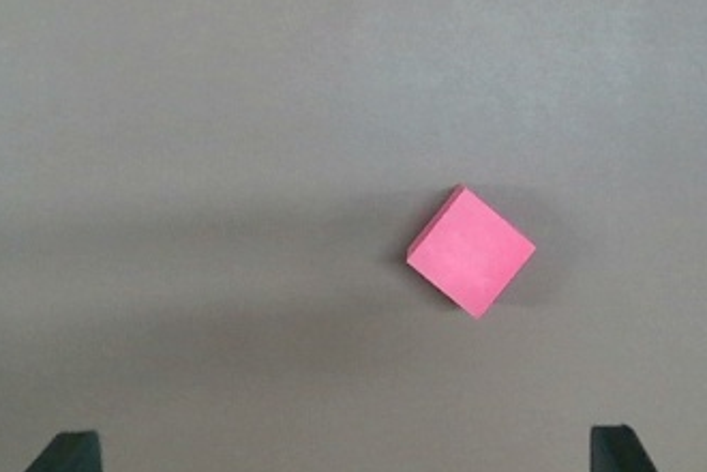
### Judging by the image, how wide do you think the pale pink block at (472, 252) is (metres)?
0.061 m, roughly.

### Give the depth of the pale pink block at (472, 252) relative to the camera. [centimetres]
52.4 cm.

